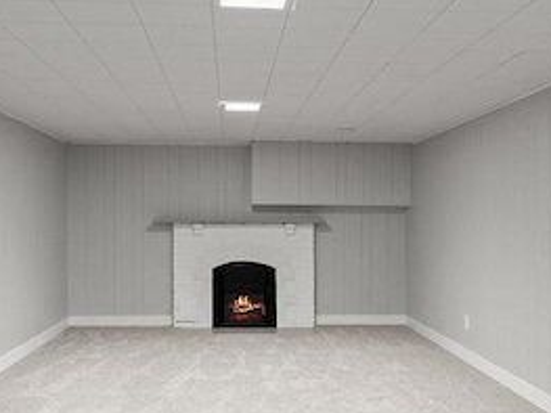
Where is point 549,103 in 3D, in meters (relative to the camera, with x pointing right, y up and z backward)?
(1.88, 0.71, -4.87)

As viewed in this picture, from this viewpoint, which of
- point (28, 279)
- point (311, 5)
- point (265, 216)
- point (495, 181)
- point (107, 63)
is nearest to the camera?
point (311, 5)

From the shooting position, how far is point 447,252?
23.5 feet

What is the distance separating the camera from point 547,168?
4915 mm

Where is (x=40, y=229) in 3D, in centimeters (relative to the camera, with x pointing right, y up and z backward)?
(-236, -22, -738)

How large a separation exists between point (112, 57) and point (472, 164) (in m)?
3.61

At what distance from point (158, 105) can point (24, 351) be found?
274 centimetres

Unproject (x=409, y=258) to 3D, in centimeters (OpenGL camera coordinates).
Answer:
(161, -62, -861)

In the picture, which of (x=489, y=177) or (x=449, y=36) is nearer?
(x=449, y=36)

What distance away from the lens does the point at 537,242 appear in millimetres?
5094

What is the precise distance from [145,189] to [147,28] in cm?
533

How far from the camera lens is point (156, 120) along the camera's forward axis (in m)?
6.61

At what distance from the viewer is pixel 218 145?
8.63m

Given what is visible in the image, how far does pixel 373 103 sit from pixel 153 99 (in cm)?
169

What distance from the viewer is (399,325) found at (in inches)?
339

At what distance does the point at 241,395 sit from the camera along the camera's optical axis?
5388 mm

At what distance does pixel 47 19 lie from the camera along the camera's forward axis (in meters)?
3.29

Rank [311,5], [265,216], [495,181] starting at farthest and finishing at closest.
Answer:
[265,216] > [495,181] > [311,5]

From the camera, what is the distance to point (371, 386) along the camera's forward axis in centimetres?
562

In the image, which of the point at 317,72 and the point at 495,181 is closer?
the point at 317,72

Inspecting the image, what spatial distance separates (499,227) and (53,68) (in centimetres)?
360

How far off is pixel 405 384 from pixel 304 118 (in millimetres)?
2411
